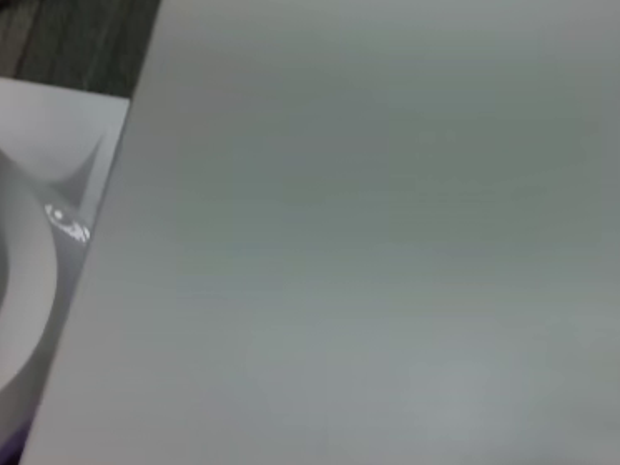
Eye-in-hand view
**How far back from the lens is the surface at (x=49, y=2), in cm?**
approximately 115.9 cm

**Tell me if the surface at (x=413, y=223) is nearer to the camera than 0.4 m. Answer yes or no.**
yes

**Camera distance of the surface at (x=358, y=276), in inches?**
approximately 9.6 in

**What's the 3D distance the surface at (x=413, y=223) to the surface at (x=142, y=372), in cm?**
approximately 7.4 cm

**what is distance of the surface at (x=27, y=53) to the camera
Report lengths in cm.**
approximately 114.3 cm

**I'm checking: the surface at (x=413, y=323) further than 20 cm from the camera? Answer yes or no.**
yes

